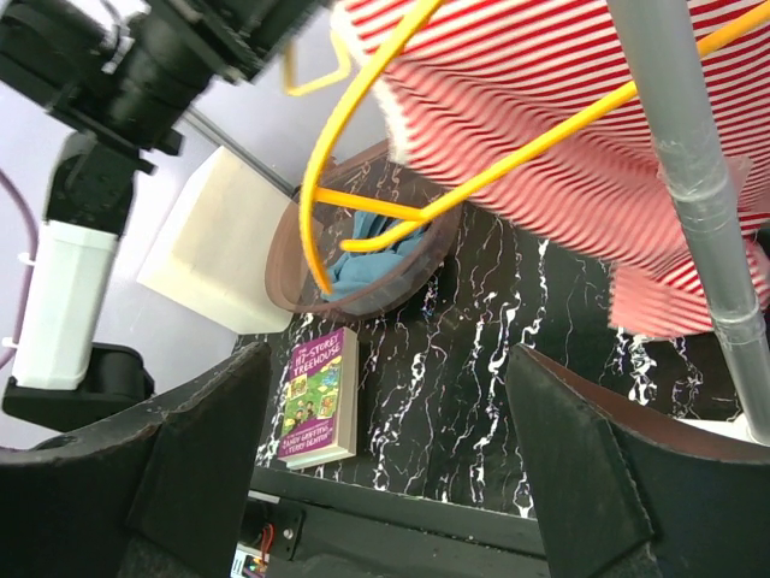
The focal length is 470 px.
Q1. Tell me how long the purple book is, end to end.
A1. I'd say 8.1in.

